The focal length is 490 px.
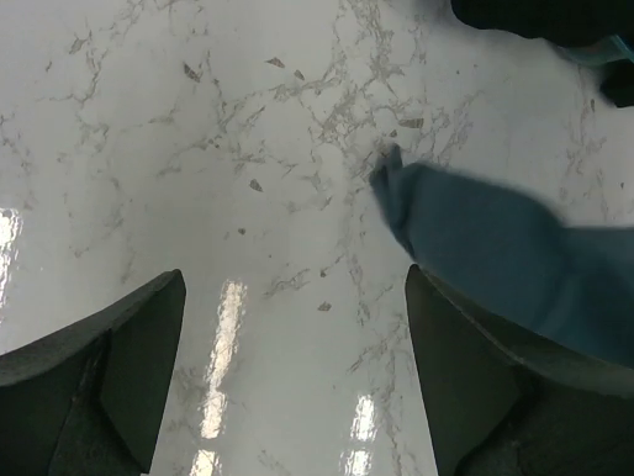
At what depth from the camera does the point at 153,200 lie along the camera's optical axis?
308 mm

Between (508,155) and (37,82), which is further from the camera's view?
(508,155)

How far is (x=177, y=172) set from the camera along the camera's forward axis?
31.5cm

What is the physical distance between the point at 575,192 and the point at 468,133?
5.97 inches

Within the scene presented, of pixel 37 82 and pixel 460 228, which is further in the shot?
pixel 460 228

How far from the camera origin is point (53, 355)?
8.2 cm

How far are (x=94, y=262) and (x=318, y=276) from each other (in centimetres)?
15.6

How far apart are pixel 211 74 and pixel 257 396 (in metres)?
0.226

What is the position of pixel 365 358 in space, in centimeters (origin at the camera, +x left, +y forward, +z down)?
(-3.8, 38.3, 9.4)

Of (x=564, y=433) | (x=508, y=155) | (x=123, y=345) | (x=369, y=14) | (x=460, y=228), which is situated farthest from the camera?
(x=508, y=155)

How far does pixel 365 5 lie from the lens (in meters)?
0.380

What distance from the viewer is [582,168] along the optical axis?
501 mm

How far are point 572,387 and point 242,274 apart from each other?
286mm

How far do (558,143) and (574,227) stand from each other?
3.39 inches

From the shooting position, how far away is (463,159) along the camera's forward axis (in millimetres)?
427

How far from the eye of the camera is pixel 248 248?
0.338m

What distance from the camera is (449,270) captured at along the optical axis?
1.348 feet

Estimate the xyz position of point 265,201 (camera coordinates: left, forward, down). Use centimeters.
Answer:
(3.7, 34.4, -2.6)

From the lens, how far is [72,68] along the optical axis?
28.5cm

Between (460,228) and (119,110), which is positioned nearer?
(119,110)

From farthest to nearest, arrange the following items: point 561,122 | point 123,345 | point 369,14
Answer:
point 561,122 > point 369,14 > point 123,345

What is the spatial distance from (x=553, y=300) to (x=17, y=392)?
47.9cm

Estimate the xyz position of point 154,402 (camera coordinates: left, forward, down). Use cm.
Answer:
(4.0, 11.9, 4.1)
